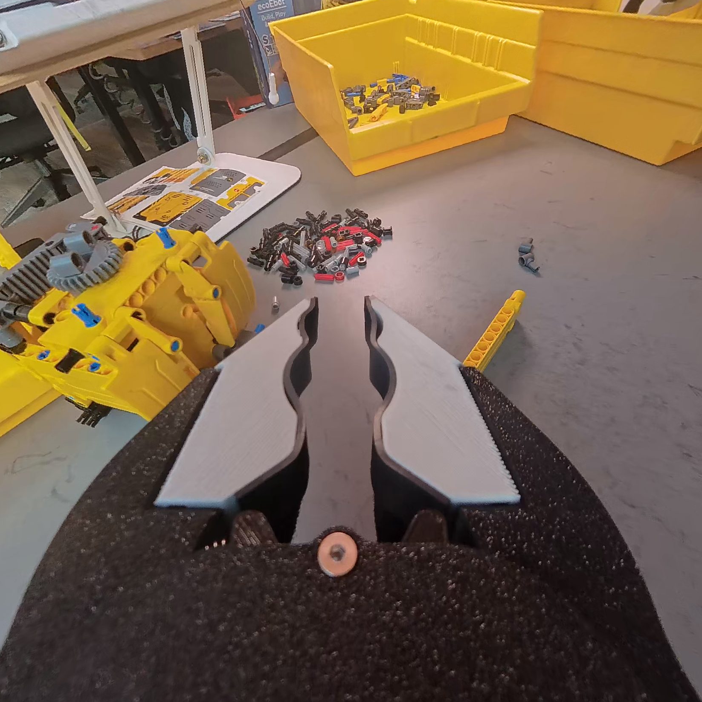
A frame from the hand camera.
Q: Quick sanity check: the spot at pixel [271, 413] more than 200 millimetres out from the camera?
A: no
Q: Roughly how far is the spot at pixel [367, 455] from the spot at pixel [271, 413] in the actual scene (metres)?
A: 0.116 metres
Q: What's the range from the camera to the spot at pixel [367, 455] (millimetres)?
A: 187 millimetres
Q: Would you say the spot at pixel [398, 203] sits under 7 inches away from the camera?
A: no
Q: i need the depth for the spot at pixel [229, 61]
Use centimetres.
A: 188.4 centimetres
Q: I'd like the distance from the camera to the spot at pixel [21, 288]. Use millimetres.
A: 163 millimetres
